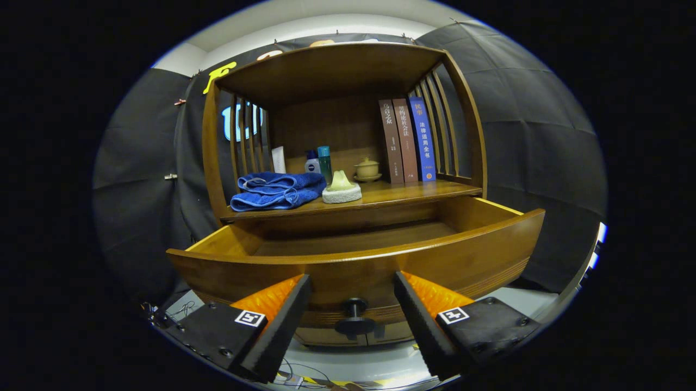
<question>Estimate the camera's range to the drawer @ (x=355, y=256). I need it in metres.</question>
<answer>Approx. 0.138 metres.</answer>
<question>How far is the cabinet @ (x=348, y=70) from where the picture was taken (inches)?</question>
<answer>Approx. 13.4 inches.</answer>
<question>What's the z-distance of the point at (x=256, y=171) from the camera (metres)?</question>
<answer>Approx. 0.464 metres.</answer>
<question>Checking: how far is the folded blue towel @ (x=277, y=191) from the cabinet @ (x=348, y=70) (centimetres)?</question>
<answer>Approx. 39.7 centimetres.</answer>
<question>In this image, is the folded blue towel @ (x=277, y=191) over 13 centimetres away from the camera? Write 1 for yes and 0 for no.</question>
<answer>1</answer>
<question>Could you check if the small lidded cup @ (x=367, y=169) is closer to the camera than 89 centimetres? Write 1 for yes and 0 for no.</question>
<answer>1</answer>
